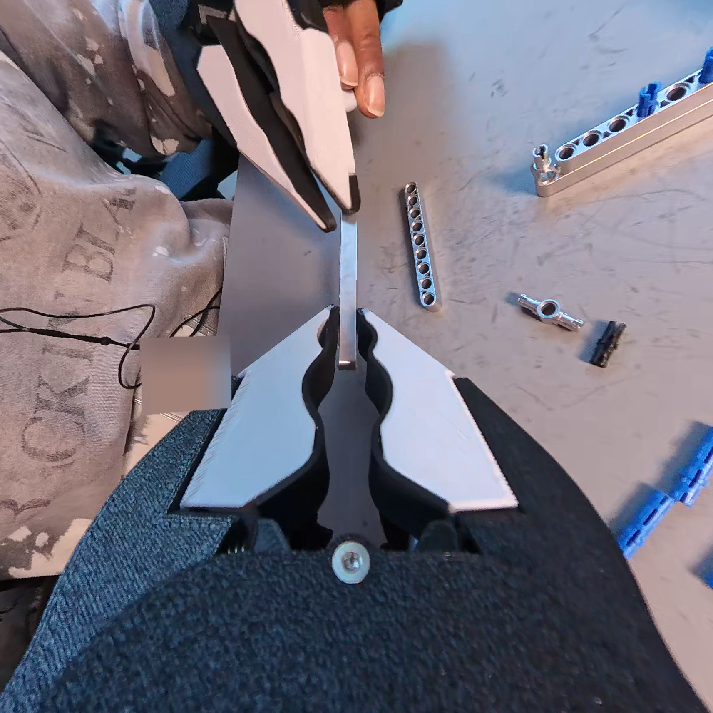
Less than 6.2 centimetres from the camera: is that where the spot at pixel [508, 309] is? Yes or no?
no
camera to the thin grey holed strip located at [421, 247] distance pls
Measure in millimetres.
162 millimetres
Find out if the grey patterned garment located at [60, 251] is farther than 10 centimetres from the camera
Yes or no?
yes
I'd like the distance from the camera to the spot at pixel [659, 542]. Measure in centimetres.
10.2 centimetres
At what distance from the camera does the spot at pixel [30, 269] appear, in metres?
0.199 metres
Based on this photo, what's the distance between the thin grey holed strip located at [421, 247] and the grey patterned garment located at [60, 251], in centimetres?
22.9 centimetres
